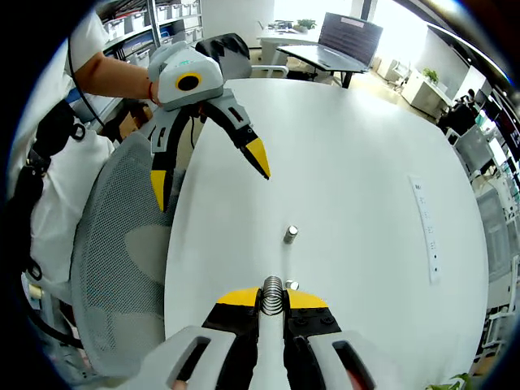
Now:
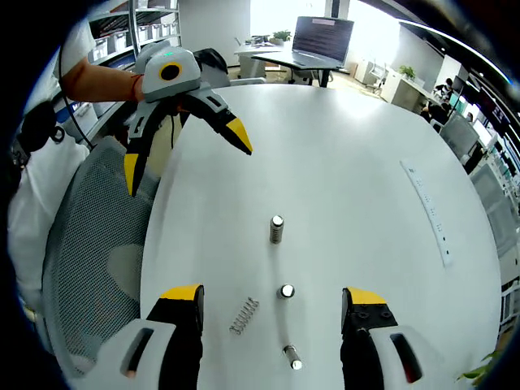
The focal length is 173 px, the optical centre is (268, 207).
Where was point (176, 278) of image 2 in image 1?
[198, 268]
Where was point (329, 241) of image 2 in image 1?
[331, 248]
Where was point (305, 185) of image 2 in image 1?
[316, 195]
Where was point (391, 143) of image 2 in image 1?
[403, 156]
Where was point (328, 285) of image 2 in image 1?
[325, 285]
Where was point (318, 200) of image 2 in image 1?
[326, 210]
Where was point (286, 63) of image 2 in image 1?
[310, 61]
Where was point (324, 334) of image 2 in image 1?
hidden
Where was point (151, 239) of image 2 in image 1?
[175, 232]
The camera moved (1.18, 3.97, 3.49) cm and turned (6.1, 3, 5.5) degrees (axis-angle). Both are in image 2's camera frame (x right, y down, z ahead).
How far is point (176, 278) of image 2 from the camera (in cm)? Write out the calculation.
Same point in image 1: (198, 268)
Lens distortion: too large to triangulate
Estimated depth ≈ 20.1 cm
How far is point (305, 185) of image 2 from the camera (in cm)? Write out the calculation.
Same point in image 1: (316, 195)
Lens distortion: small
Without the rotation = (316, 195) rotated by (-6.1, -3, -5.5) degrees = (306, 209)
Disparity in y = 209 - 185 = 24 px
Pixels from centre = 209 - 207 = 2 px
Depth = (focal length × move down - pixels from centre × move ahead) / disparity = (173 × 3.97 - 2 × 3.49) / 24 = (686.81 - 6.98) / 24 = 679.83 / 24 = 28.3 cm
